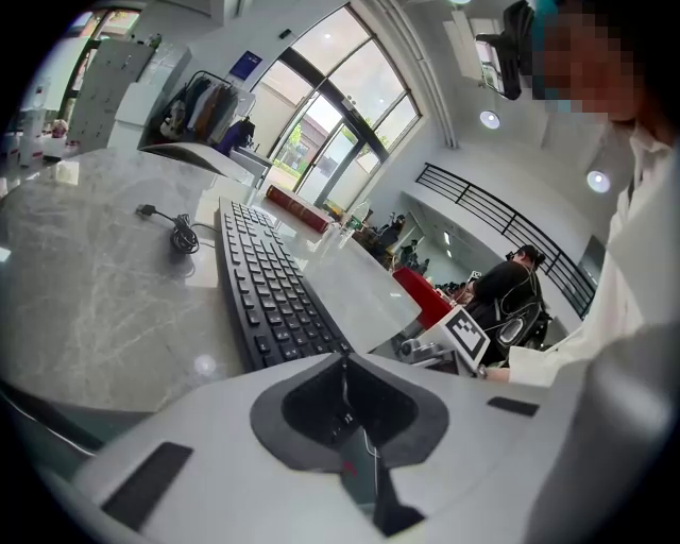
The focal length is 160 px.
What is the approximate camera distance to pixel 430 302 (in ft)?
4.468

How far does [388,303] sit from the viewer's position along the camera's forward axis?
0.460 metres

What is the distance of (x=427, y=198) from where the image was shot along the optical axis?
4262 millimetres

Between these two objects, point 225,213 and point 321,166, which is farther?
point 321,166

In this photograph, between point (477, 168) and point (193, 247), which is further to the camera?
point (477, 168)

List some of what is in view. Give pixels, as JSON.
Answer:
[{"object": "coiled cable", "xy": [175, 230]}]

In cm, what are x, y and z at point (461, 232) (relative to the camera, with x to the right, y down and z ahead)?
(342.5, -122.3, 394.3)

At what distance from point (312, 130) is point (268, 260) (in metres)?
3.815

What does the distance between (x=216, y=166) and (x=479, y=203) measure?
5.501 m

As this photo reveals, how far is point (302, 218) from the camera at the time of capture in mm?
574

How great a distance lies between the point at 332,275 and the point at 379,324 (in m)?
0.150

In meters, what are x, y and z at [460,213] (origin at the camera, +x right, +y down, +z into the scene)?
(3.246, -1.691, 3.696)

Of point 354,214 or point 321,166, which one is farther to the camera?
point 321,166

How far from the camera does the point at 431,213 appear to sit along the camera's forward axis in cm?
470.4

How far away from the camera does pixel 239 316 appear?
13.0 centimetres

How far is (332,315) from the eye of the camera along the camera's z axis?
0.831 feet

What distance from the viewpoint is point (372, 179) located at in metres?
4.116

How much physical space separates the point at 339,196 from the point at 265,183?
6.415 feet
